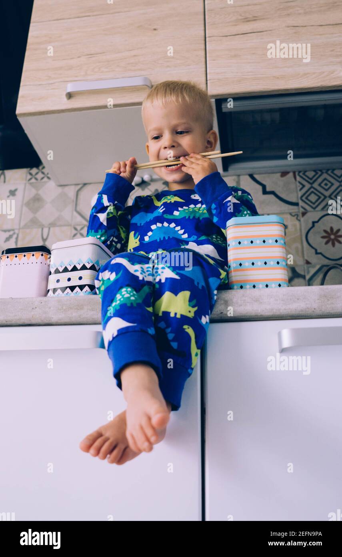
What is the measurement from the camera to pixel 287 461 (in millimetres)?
675

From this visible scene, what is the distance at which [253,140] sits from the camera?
4.51 feet

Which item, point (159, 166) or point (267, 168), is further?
point (267, 168)

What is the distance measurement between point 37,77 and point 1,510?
3.63ft

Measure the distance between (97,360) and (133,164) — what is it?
657mm

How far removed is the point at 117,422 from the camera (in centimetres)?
64

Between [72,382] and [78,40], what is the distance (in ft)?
3.44

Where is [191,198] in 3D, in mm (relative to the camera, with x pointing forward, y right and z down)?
(1156, 54, -205)

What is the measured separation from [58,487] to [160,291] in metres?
0.34

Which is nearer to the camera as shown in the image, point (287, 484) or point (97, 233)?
point (287, 484)

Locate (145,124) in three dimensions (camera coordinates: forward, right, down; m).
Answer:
(1.20, -0.07, -0.41)

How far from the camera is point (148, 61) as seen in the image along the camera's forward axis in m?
1.26

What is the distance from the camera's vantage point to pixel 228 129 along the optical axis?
52.2 inches

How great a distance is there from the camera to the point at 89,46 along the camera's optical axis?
1.30m

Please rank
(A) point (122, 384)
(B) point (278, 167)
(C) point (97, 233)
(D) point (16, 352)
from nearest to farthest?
(A) point (122, 384), (D) point (16, 352), (C) point (97, 233), (B) point (278, 167)

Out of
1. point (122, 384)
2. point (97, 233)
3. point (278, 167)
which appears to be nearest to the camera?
point (122, 384)

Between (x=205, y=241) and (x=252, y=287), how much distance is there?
0.21 meters

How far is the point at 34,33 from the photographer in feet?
4.42

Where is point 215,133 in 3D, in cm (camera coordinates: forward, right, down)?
(125, 12, -40)

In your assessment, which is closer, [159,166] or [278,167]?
[159,166]

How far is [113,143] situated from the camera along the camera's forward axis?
4.55 ft

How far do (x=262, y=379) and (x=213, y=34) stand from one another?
1008 mm

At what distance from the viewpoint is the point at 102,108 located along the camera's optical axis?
4.05ft
